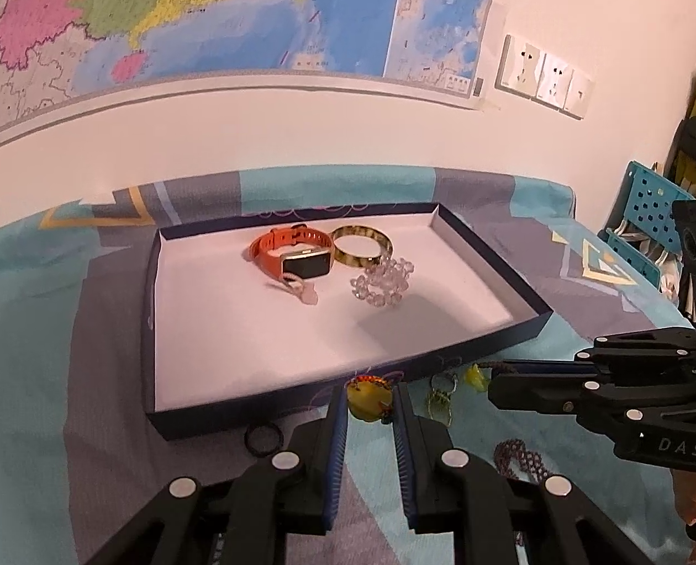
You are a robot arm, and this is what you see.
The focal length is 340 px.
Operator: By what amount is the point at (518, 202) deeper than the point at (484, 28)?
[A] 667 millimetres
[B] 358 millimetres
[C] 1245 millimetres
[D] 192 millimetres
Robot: [D] 192 millimetres
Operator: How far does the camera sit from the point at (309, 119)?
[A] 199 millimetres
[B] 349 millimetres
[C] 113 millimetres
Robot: [B] 349 millimetres
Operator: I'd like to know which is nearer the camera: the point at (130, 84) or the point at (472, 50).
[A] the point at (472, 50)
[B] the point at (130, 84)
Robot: [B] the point at (130, 84)
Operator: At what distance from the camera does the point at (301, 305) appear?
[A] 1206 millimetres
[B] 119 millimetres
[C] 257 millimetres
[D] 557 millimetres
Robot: [C] 257 millimetres
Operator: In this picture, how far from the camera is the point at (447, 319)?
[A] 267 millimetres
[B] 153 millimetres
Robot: [A] 267 millimetres
